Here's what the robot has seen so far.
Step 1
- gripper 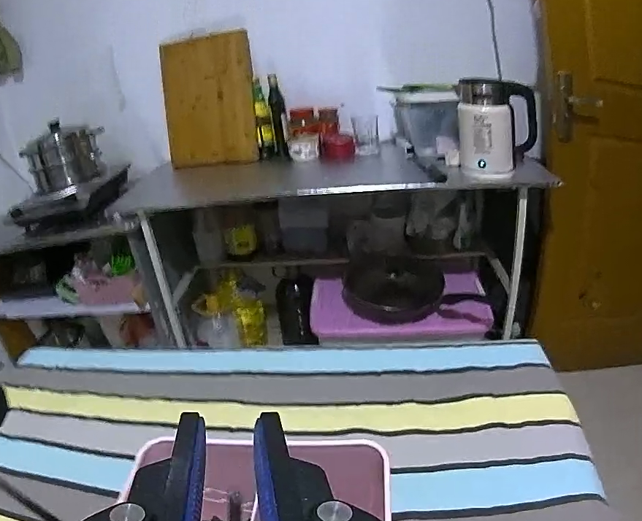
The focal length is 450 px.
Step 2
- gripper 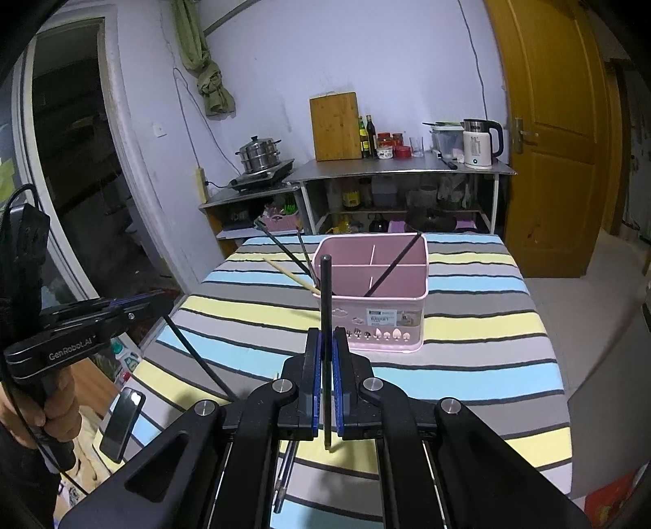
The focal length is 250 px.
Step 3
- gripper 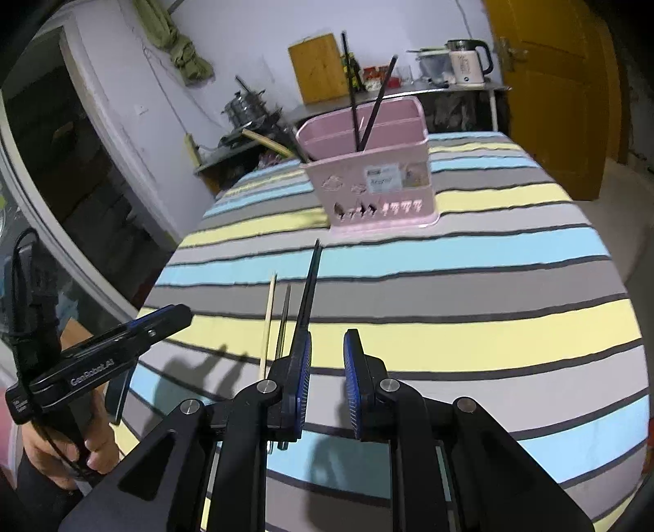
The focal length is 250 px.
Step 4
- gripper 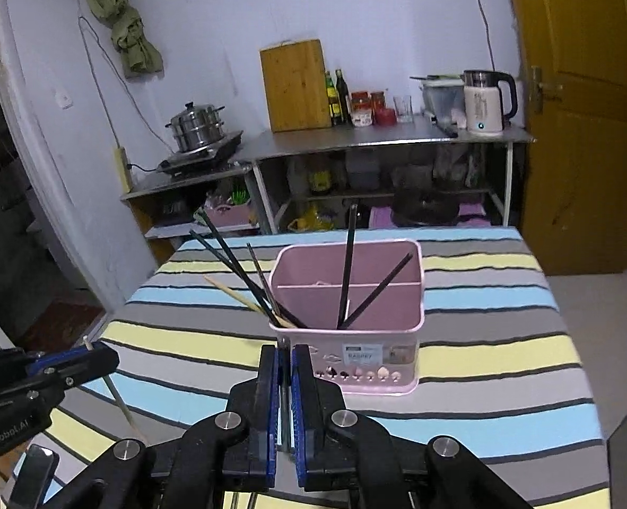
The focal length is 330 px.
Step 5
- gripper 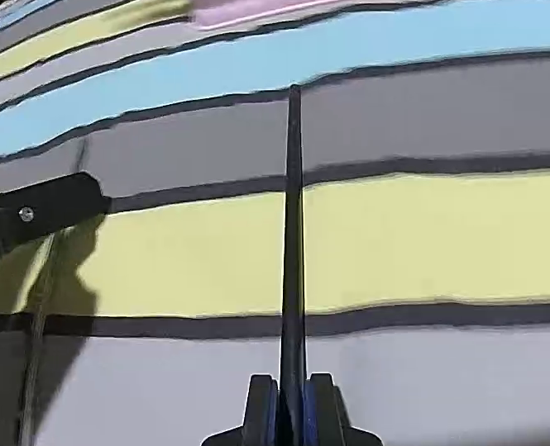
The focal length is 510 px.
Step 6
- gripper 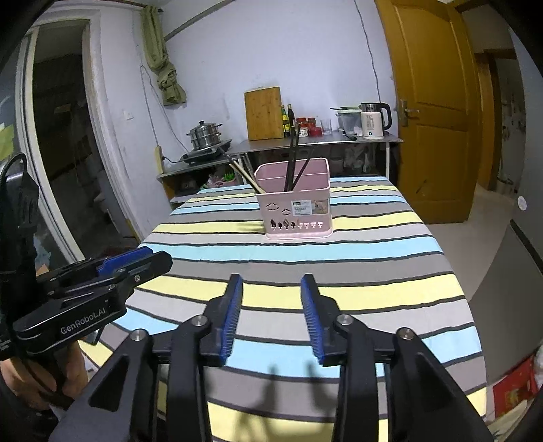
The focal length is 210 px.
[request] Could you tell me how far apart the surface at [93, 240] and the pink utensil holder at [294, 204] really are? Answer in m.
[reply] distance from the surface at [93, 240] to the pink utensil holder at [294, 204] is roughly 3.31 m
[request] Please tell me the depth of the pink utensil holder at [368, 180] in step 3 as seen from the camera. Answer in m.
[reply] Relative to the camera, the pink utensil holder at [368, 180] in step 3 sits at a depth of 0.26 m.
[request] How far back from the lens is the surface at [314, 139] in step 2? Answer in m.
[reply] The distance from the camera to the surface at [314, 139] in step 2 is 1.46 m.
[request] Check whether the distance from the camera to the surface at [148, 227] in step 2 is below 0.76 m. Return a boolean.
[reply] false
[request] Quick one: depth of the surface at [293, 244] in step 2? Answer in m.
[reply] The surface at [293, 244] in step 2 has a depth from the camera of 0.69 m.
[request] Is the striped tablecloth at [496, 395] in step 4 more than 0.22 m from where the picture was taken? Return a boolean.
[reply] true
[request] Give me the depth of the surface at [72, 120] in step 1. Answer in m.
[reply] The distance from the camera to the surface at [72, 120] in step 1 is 1.44 m.
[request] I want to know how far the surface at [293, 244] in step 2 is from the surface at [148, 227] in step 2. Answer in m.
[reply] Measured point to point, the surface at [293, 244] in step 2 and the surface at [148, 227] in step 2 are 1.19 m apart.
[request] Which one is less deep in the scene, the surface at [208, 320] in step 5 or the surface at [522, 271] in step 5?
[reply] When the surface at [208, 320] in step 5 and the surface at [522, 271] in step 5 are compared by distance to the camera, the closer is the surface at [522, 271] in step 5.
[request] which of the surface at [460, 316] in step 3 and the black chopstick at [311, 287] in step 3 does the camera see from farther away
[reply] Seen from the camera, of the surface at [460, 316] in step 3 and the black chopstick at [311, 287] in step 3 the further one is the black chopstick at [311, 287] in step 3.
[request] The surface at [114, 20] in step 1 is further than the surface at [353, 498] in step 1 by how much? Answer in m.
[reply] The distance from the camera to the surface at [114, 20] in step 1 exceeds that to the surface at [353, 498] in step 1 by 1.05 m.
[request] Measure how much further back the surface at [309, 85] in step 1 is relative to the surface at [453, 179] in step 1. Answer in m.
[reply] Behind the surface at [453, 179] in step 1, at a greater camera distance, sits the surface at [309, 85] in step 1, by 0.34 m.
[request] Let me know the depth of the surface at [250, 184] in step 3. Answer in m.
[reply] Relative to the camera, the surface at [250, 184] in step 3 sits at a depth of 0.62 m.
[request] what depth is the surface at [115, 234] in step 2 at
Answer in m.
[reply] As far as I can tell, the surface at [115, 234] in step 2 is 2.48 m from the camera.
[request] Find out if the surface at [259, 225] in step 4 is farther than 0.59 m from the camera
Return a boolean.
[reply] true
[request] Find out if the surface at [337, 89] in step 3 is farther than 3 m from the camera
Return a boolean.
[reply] false
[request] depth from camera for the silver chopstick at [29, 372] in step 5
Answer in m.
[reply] The range from the camera to the silver chopstick at [29, 372] in step 5 is 0.16 m.
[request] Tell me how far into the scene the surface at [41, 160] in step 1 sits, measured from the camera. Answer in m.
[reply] The distance from the camera to the surface at [41, 160] in step 1 comes out to 1.17 m.
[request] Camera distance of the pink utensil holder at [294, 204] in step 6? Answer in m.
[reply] The pink utensil holder at [294, 204] in step 6 lies at roughly 0.39 m from the camera.
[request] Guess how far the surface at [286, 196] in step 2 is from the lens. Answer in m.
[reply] The surface at [286, 196] in step 2 is at a depth of 1.38 m.
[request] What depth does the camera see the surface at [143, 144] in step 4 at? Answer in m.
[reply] The surface at [143, 144] in step 4 lies at roughly 1.53 m from the camera.
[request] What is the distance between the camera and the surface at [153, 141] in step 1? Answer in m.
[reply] From where the picture was taken, the surface at [153, 141] in step 1 is about 1.48 m away.
